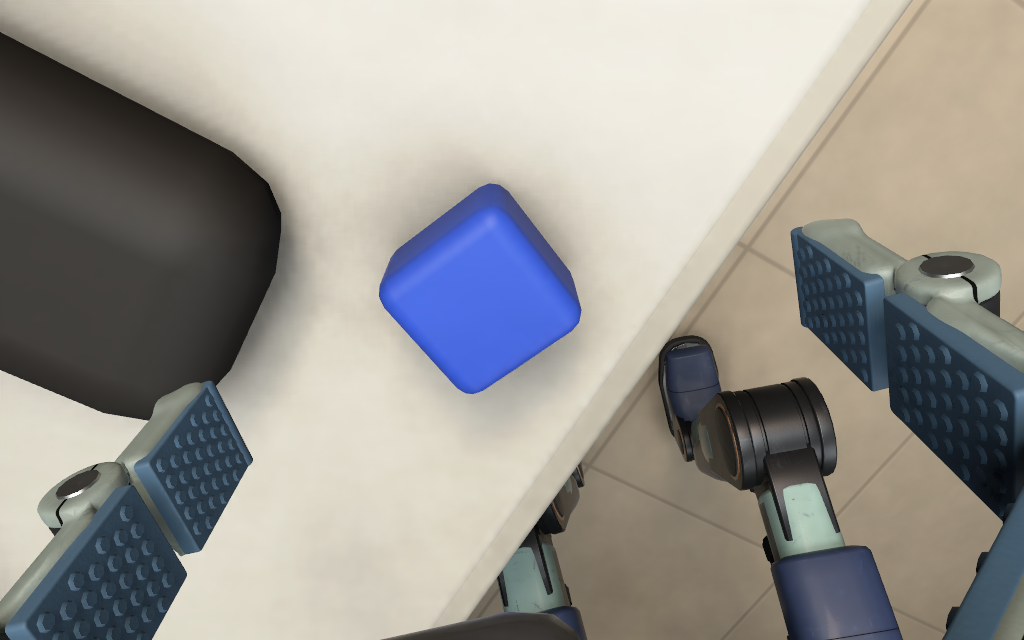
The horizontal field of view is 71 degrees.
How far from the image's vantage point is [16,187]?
19.5 cm

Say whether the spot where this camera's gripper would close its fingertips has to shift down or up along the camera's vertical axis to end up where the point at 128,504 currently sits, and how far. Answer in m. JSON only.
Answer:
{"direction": "down", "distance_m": 0.027}

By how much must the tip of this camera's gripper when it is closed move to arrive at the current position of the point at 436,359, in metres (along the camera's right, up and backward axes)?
(-0.022, -0.005, -0.058)

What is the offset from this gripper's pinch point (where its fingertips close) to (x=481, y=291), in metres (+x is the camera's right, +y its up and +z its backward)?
(-0.008, 0.016, -0.048)

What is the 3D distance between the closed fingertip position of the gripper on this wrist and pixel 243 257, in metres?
0.095

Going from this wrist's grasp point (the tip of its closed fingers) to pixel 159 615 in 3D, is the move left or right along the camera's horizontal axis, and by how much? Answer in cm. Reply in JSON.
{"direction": "left", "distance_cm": 6.5}

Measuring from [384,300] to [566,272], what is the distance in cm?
6.3

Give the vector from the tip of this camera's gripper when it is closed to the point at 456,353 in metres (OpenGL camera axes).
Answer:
(-0.016, -0.003, -0.056)

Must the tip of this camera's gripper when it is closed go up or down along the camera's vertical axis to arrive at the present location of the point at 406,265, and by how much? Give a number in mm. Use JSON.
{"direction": "up", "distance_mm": 24}

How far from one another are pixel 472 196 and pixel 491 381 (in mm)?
61

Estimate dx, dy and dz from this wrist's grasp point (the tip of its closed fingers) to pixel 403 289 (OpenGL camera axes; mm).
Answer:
(-31, 17, -47)

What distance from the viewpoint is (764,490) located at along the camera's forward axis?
70.0 centimetres

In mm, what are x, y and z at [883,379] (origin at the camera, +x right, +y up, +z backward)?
(71, -11, -138)

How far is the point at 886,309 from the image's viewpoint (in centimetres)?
12.4

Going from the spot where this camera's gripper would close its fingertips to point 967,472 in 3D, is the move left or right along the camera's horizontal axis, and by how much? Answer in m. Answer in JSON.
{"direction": "right", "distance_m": 0.072}

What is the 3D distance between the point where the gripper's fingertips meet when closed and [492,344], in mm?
55

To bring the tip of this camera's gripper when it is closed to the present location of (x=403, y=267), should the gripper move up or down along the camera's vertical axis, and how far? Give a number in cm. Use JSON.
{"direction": "up", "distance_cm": 2.4}

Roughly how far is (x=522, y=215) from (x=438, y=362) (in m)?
0.055

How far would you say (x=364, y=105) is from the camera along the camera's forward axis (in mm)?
235

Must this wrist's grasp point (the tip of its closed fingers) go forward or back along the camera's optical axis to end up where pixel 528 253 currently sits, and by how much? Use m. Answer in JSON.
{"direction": "forward", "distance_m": 0.045}
